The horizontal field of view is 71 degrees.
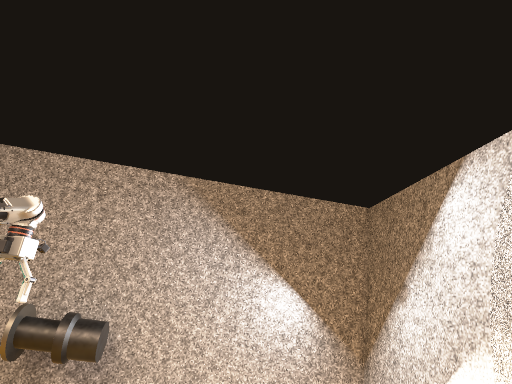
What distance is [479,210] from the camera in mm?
1920

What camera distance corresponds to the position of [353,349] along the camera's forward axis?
290.3cm

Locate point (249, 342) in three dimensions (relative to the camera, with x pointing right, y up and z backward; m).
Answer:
(-0.051, -1.174, -2.799)

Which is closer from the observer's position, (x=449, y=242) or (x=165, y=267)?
(x=449, y=242)

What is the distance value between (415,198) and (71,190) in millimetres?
2670

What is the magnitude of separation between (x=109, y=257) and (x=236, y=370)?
51.74 inches

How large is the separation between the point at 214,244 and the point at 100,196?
3.335 feet

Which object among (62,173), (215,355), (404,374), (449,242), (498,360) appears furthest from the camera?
(62,173)

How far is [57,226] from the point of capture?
9.290ft

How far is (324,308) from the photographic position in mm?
2963

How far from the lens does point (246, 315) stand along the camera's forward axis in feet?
9.362

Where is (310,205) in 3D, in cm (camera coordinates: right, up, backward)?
(48.8, -12.1, -320.9)

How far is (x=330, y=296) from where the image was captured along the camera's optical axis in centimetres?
299.9

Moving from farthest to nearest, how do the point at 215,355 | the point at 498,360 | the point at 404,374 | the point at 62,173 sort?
the point at 62,173, the point at 215,355, the point at 404,374, the point at 498,360

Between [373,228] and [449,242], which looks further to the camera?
[373,228]

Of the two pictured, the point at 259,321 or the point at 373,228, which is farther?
the point at 373,228

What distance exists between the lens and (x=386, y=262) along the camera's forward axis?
110.63 inches

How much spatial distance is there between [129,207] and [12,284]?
99.3 cm

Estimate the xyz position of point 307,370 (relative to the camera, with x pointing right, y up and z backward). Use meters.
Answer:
(0.403, -1.395, -2.804)

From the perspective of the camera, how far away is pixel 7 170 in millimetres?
2898

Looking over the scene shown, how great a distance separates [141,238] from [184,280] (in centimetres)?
48.7

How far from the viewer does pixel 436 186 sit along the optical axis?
2335 mm

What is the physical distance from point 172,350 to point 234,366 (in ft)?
1.593
